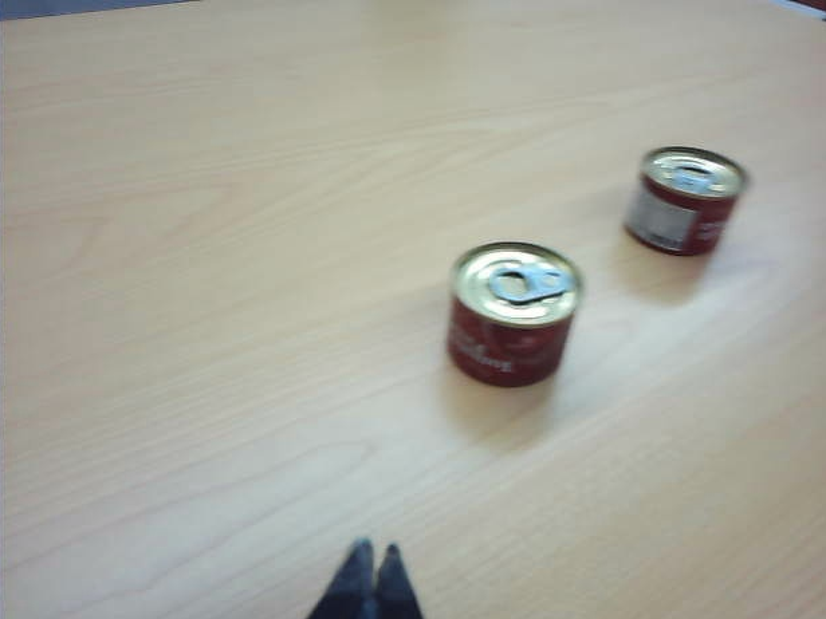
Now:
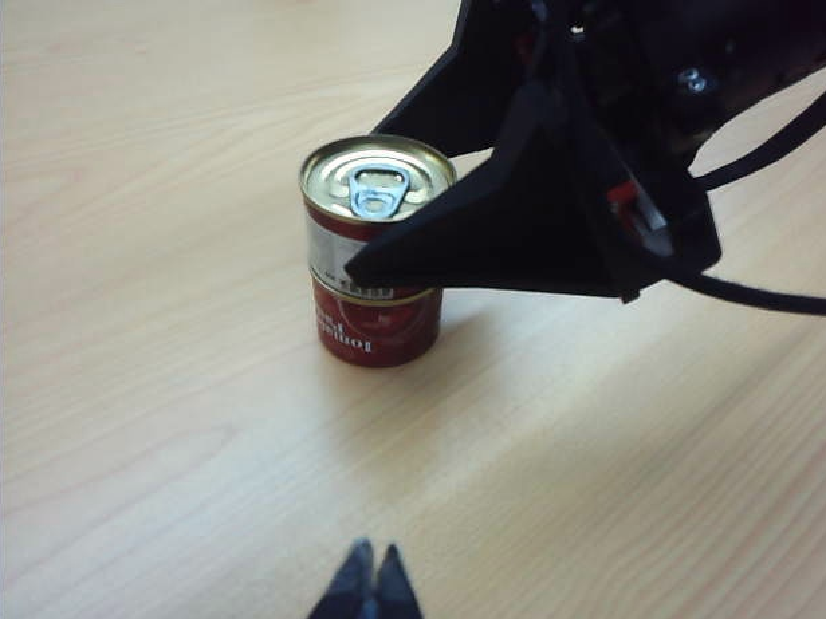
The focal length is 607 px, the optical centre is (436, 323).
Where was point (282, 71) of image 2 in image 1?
[416, 104]
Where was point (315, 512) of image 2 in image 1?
[453, 538]
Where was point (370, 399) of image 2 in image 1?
[504, 432]
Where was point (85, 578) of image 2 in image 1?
[240, 573]
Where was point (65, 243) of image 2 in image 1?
[222, 253]
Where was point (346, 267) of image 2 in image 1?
moved
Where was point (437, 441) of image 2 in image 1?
[572, 482]
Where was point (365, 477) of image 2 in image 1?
[501, 509]
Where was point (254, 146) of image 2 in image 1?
[390, 174]
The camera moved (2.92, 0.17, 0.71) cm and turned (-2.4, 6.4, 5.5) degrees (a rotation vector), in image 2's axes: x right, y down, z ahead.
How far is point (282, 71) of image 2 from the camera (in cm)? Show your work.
In image 1: (416, 104)
Lens distortion: small
With the camera's turn undone = (416, 104) rotated by (2.4, -6.4, -5.5) degrees = (324, 78)
Shift in x = 324 − 282 = 42 px
Pixels from centre = 324 − 436 = -112 px
Depth = (focal length × move right − pixels from centre × move ahead) ÷ shift = (607 × 2.92 − (-112) × 0.71) ÷ 42 = (1772.44 − (-79.52)) ÷ 42 = 1851.96 ÷ 42 = 44.1 cm
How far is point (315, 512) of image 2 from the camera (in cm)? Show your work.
In image 1: (453, 538)
Lens distortion: small
With the camera's turn undone = (453, 538) rotated by (2.4, -6.4, -5.5) degrees = (405, 511)
Shift in x = 405 − 315 = 90 px
Pixels from centre = 405 − 436 = -31 px
Depth = (focal length × move right − pixels from centre × move ahead) ÷ shift = (607 × 2.92 − (-31) × 0.71) ÷ 90 = (1772.44 − (-22.01)) ÷ 90 = 1794.45 ÷ 90 = 19.9 cm
